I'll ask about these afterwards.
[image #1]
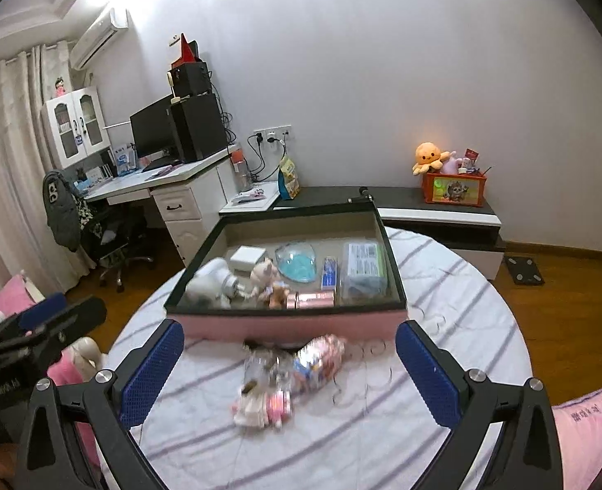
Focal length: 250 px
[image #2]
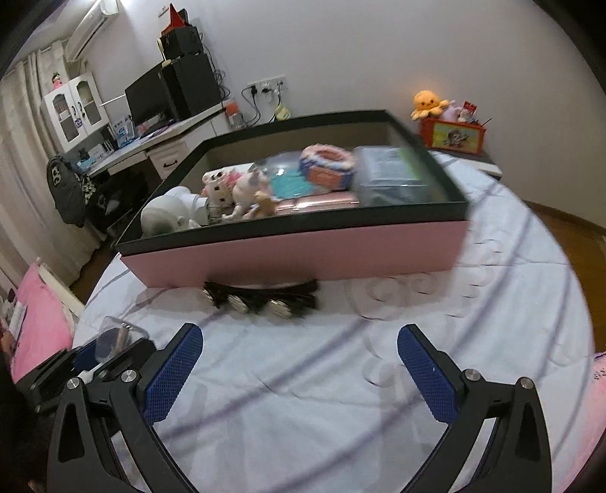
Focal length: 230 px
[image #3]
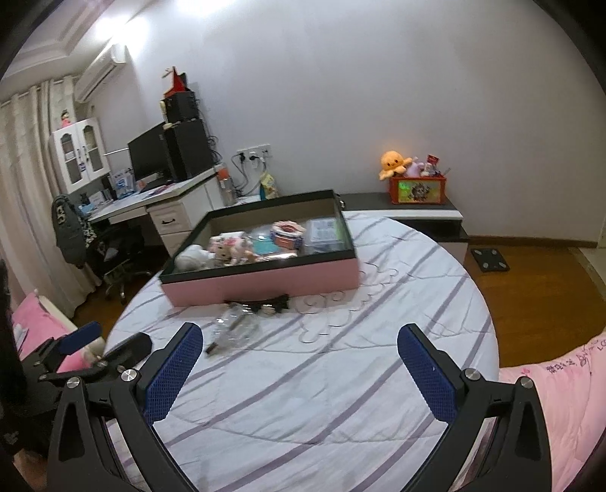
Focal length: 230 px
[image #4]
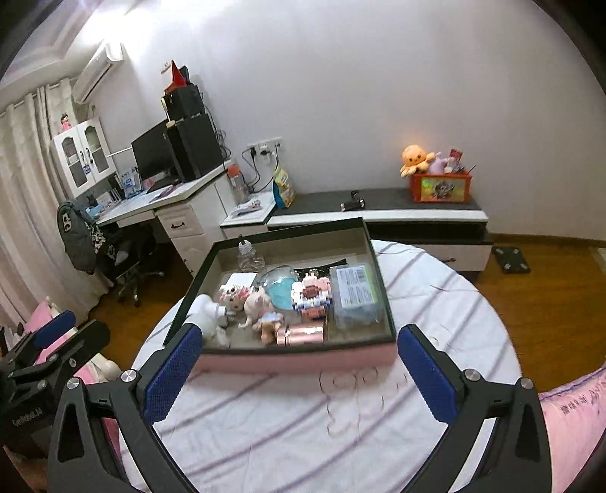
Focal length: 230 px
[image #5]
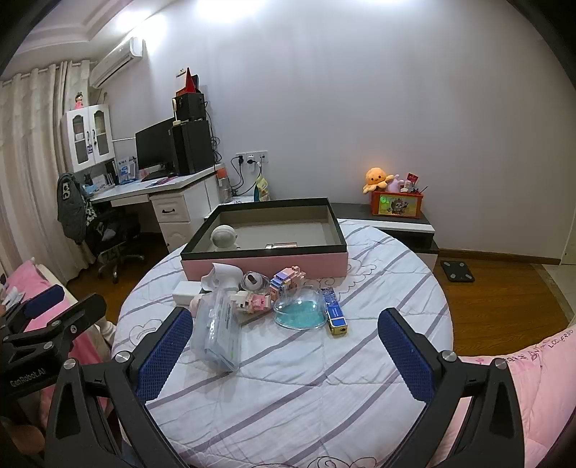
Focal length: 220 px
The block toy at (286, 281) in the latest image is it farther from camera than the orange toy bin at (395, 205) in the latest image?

no

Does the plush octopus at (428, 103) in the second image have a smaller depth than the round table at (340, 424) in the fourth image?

no

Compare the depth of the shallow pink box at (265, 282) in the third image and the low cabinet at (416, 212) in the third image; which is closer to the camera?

shallow pink box

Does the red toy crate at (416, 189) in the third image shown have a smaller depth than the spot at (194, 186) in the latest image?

yes

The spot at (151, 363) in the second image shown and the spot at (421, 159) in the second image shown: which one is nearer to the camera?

spot at (151, 363) in the second image shown

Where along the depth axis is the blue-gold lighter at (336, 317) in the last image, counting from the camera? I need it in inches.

10.5

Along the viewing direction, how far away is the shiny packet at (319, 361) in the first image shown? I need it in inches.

8.2

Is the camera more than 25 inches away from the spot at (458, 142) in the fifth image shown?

yes

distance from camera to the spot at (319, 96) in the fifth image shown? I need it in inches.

47.5

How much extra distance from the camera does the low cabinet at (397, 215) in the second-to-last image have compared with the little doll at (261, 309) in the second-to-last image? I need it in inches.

29.3

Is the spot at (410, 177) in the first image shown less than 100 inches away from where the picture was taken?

yes

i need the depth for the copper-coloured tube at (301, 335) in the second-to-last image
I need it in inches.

9.4

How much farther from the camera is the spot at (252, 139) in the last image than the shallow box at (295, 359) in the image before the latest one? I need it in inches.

49.0

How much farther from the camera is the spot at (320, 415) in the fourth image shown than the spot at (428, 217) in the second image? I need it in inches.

3.4

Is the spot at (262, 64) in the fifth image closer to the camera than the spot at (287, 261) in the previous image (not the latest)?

no

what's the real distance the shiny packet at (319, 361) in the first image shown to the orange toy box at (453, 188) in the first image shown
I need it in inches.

47.2

